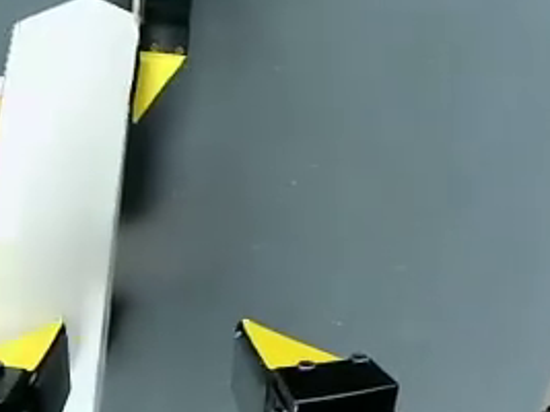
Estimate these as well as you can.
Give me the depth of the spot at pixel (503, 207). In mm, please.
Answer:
361 millimeters.
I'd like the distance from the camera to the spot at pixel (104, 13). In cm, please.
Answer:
10.6 centimeters.
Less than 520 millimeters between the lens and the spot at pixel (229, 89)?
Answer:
Yes.
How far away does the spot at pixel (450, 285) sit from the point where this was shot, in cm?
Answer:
35.0 centimeters.
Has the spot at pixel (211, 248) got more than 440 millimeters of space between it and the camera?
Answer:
No.
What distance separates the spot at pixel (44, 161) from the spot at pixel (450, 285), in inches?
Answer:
13.3 inches.
